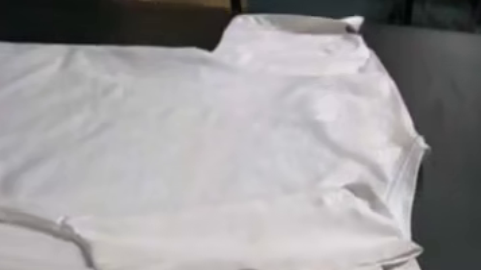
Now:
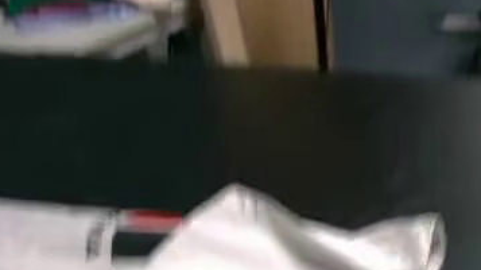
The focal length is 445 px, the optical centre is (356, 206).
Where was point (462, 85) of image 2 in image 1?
[381, 28]
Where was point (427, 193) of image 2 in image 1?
hidden
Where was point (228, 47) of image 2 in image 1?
out of view
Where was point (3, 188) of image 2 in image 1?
out of view
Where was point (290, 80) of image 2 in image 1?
[204, 16]
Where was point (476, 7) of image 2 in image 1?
out of view
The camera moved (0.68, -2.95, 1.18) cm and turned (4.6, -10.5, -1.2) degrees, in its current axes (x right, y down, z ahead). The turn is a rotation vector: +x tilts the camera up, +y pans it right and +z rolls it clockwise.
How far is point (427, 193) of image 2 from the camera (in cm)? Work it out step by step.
In image 1: hidden, so can't triangulate
Estimated depth ~ 40.9 cm
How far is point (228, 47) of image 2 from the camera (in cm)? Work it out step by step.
In image 1: out of view, so can't triangulate
Estimated depth ~ 128.0 cm
